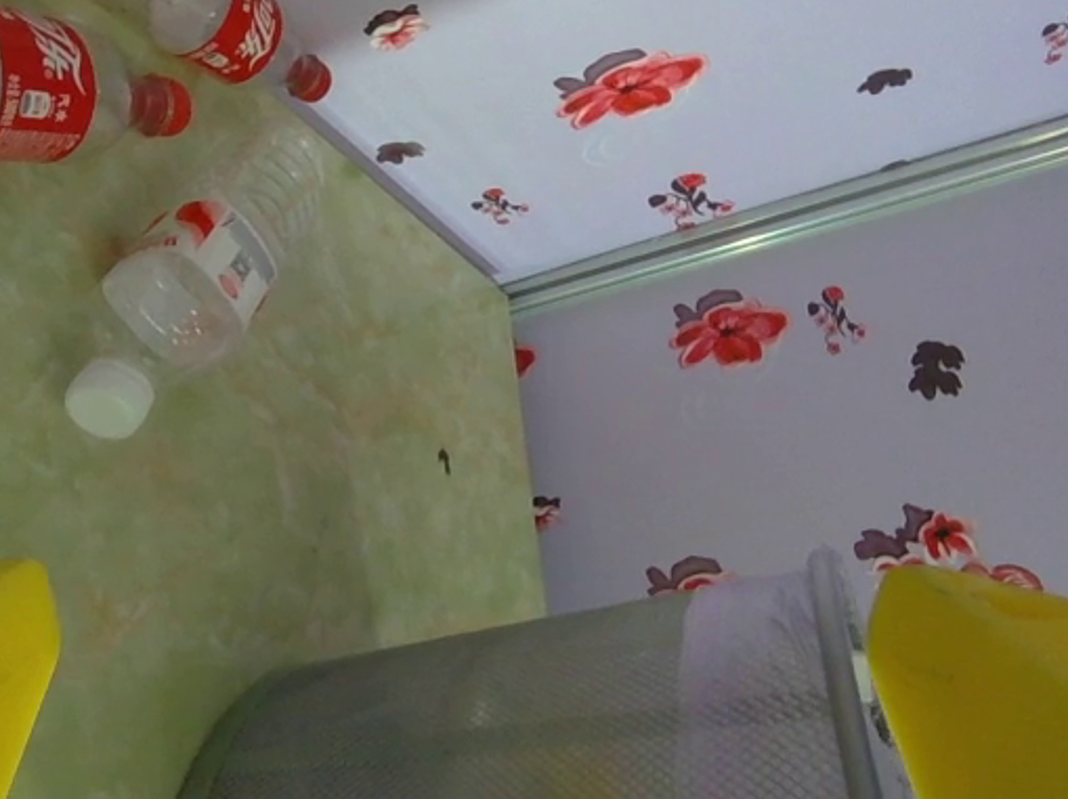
If the white cap at <108, 399> were slid to the red cap at <160, 105>, which way would it move in the image, down or up?
up
Would the robot find the white cap at <108, 399> too wide for its fingers, which open to 7 centimeters?
no
Left or right: in which direction does the red cap at <160, 105> need to move to be horizontally centred, with the camera kept still?
right
Horizontal centring check: should the white cap at <108, 399> move left or right, with the camera held still?
right
